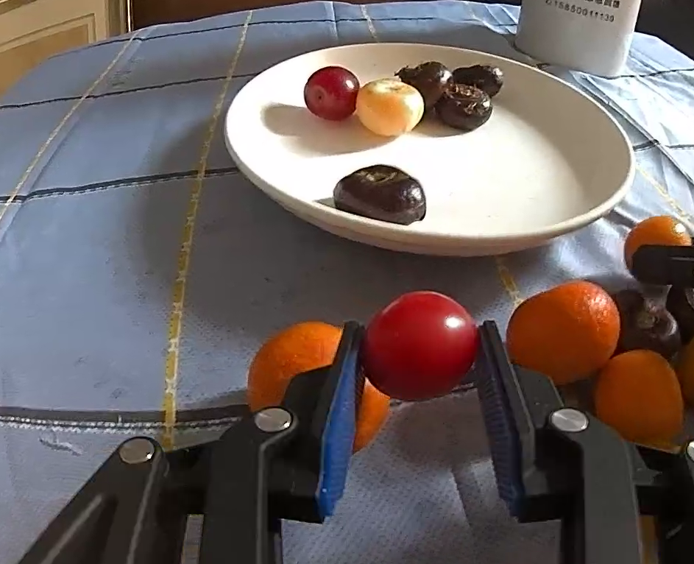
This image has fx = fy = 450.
What is the direct line distance between the white plate seen at (542,180) and the blue checked tablecloth seen at (57,219)? Report lengths in cm.
31.1

What is the direct line distance between the small red fruit seen at (419,344) and the pale yellow fruit seen at (389,107)? Report lengths in cm.
20.2

What is the direct line distance between the surface at (519,507) and the surface at (382,186)? Report lengths in cm.
16.6

What is the direct line distance between the surface at (34,180) and the surface at (210,375)? Report lengths in cm.
23.1

What is the direct line distance between the surface at (489,172) and the surface at (591,333)? Report lengths in cm.
14.9

Find the depth of the pale yellow fruit seen at (389,107). Report lengths in cm.
26.5

Does the small red fruit seen at (419,344) lie beyond 8 centimetres of the camera? Write 1 for yes and 0 for no.
1

